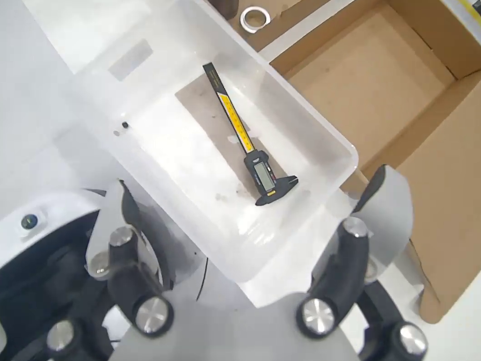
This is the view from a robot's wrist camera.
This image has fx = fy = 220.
The side of the image the translucent white plastic bin at x=133, y=83 must move toward to reach the black-and-yellow digital caliper at x=271, y=187 is the right.
The translucent white plastic bin at x=133, y=83 is the target; the vertical direction the black-and-yellow digital caliper at x=271, y=187 needs to travel in the image is up.
